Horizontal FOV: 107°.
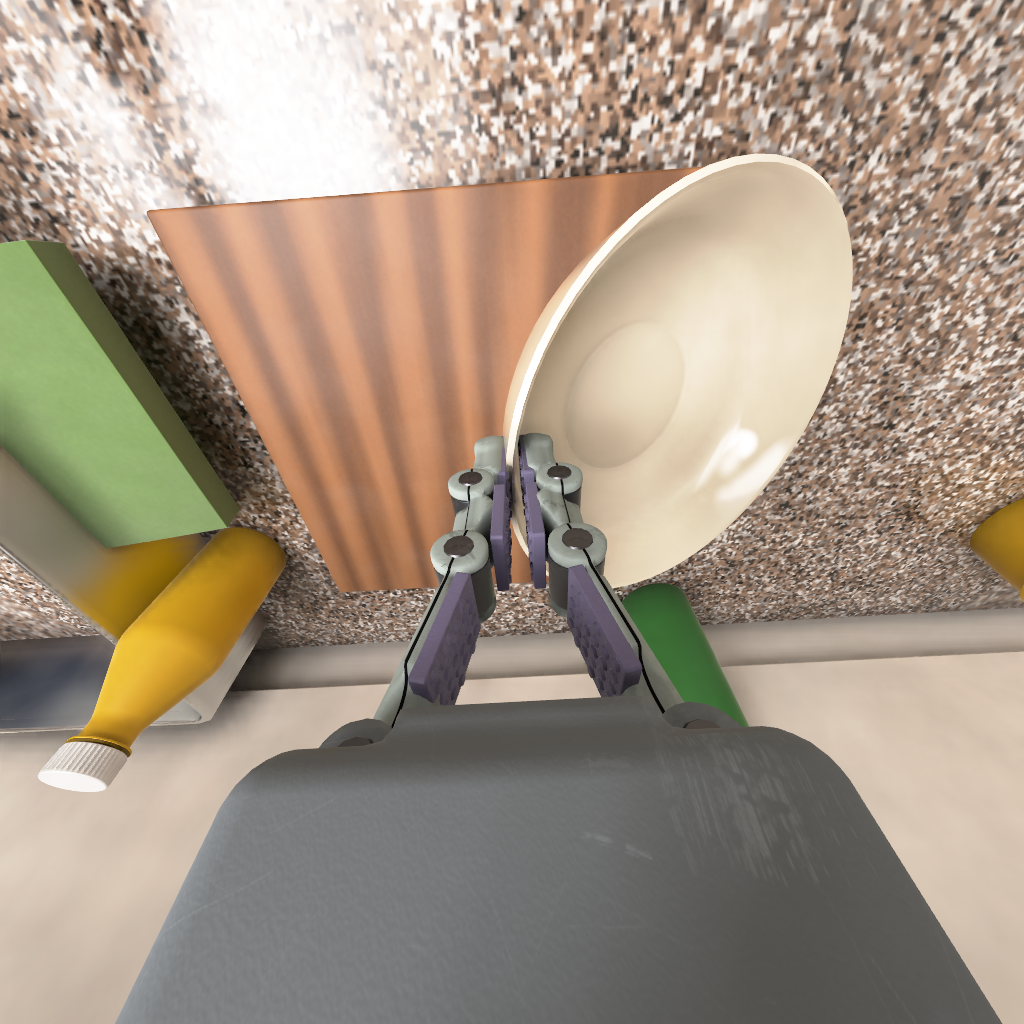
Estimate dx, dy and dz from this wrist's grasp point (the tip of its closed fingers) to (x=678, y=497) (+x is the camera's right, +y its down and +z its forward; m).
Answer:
(0.103, 0.002, 0.096)

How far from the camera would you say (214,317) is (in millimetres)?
240

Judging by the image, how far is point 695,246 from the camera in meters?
0.154

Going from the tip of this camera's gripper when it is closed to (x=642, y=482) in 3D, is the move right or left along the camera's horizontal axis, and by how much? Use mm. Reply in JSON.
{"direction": "right", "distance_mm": 78}

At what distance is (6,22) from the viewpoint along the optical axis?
176 mm

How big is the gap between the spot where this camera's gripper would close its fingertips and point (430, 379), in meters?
0.162

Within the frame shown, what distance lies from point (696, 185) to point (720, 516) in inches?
6.64

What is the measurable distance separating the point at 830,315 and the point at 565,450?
13.2 centimetres

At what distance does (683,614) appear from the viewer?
15.07 inches

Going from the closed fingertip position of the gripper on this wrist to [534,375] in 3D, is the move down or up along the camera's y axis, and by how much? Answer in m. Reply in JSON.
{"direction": "up", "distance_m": 0.031}

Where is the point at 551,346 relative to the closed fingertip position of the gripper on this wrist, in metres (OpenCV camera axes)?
(0.015, -0.056, 0.012)

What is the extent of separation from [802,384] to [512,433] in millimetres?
171

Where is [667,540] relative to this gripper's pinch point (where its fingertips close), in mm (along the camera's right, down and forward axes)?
(93, 28, 88)

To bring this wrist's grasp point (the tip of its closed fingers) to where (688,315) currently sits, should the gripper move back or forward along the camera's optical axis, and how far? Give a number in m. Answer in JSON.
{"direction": "forward", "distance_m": 0.040}

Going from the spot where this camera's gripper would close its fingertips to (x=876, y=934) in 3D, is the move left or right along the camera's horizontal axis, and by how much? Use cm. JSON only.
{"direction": "right", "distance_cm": 3.0}

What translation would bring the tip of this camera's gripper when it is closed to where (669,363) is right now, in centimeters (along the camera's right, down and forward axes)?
(8.0, -6.6, 5.5)

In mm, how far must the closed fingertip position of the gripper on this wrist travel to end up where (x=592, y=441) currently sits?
79

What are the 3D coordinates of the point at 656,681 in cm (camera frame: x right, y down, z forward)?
(2.8, 3.3, 7.2)

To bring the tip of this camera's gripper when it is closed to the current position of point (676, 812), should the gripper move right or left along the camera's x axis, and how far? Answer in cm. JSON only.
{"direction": "right", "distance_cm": 1.6}

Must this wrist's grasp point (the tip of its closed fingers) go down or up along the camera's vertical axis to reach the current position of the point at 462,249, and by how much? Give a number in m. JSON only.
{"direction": "up", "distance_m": 0.143}
